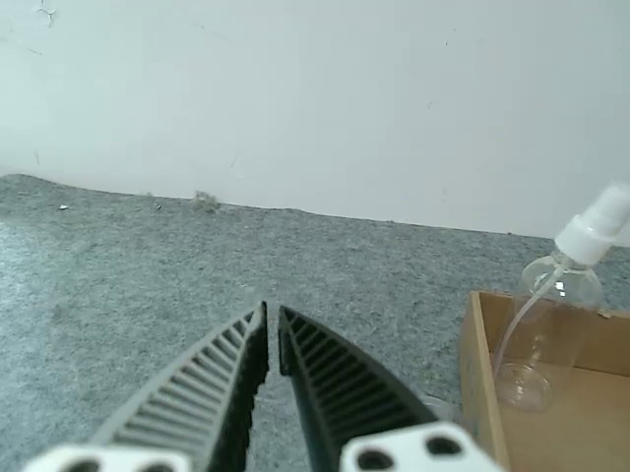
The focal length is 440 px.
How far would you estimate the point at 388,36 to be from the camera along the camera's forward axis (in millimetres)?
400

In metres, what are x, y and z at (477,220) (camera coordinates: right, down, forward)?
(0.177, -0.019, 0.478)

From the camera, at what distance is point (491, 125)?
0.426 metres

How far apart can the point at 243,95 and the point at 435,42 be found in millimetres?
188

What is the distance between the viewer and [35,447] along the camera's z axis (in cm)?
24.5

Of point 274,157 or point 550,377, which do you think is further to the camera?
point 274,157

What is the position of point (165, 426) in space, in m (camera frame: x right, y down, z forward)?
(-0.026, 0.033, 0.079)

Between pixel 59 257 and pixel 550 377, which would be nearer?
pixel 550 377

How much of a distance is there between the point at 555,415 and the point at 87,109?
1.660 feet

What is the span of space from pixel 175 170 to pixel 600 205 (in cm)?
41.2

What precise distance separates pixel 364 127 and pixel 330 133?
3.5cm

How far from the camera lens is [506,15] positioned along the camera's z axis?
1.241 ft

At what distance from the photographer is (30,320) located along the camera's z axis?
33.3 cm

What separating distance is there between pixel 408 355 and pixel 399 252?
5.46 inches

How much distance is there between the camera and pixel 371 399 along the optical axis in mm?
85

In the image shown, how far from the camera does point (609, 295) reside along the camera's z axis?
1.278ft

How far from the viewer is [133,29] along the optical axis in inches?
16.87

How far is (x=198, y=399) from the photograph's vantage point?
0.086m

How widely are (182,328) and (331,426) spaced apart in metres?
0.273

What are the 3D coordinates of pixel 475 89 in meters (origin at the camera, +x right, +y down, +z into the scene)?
(0.150, -0.137, 0.412)

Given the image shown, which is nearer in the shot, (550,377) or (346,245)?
(550,377)
